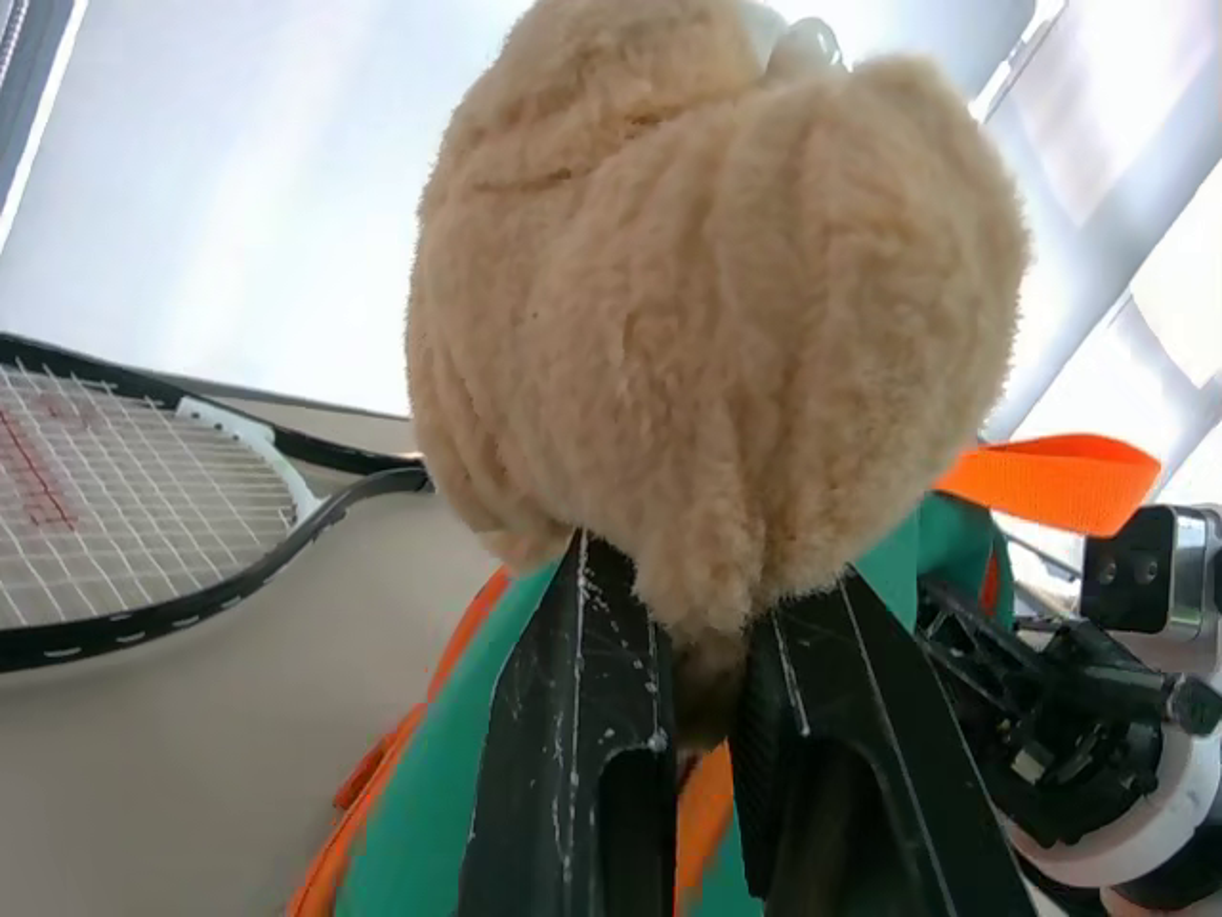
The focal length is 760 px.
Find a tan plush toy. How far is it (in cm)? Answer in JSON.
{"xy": [722, 258], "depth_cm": 6.0}
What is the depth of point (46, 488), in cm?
39.4
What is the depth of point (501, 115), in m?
0.077
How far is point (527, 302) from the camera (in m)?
0.071
